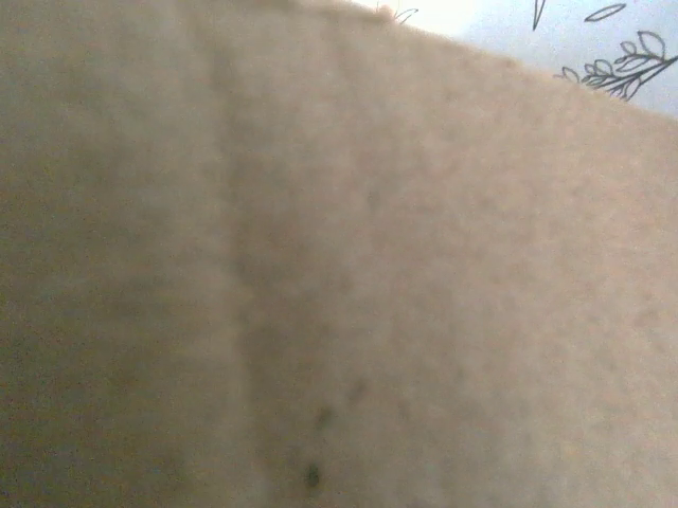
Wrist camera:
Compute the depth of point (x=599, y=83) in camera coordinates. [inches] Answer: 2.8
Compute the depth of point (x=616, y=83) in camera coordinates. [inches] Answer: 2.7
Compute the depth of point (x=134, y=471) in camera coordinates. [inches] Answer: 0.9
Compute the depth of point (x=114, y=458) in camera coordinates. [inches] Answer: 0.9
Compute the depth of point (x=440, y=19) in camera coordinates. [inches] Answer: 3.7
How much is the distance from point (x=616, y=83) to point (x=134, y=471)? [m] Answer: 0.085
